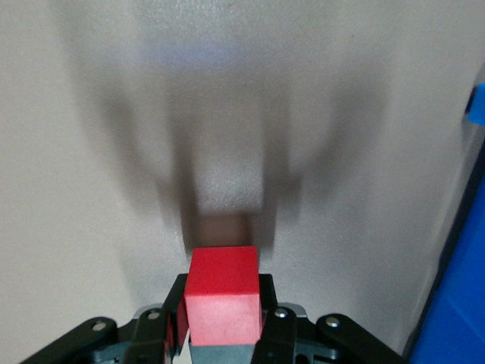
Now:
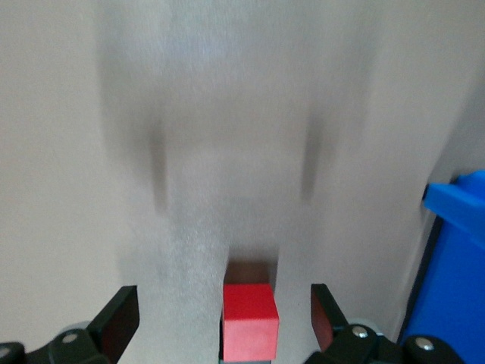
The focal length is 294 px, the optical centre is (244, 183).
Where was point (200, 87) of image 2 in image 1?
out of view
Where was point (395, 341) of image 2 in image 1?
[423, 304]
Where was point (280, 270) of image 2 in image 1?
[264, 226]
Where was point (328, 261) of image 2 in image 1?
[330, 209]
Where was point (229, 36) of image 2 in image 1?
out of view
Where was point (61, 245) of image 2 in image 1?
out of view
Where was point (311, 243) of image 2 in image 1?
[304, 187]
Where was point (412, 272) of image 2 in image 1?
[448, 217]
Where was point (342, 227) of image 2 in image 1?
[346, 162]
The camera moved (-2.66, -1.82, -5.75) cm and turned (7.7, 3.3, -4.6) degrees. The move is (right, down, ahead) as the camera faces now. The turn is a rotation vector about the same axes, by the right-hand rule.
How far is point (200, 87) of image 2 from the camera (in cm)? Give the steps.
Match in image 1: out of view, so can't triangulate
Estimated depth ~ 16.9 cm
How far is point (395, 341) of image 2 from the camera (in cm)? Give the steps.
Match in image 1: (423, 304)
Lens distortion: small
With the camera's turn undone = (423, 304) rotated by (-7.7, -3.3, 4.6) degrees = (400, 362)
Parallax in y = 362 - 341 = 21 px
Pixels from centre = 362 - 183 = 179 px
Depth = (focal length * move down - pixels from centre * move ahead) / parallax = (294 * (-1.82) - 179 * (-5.75)) / 21 = (-535.08 - (-1029.25)) / 21 = 494.17 / 21 = 23.5 cm
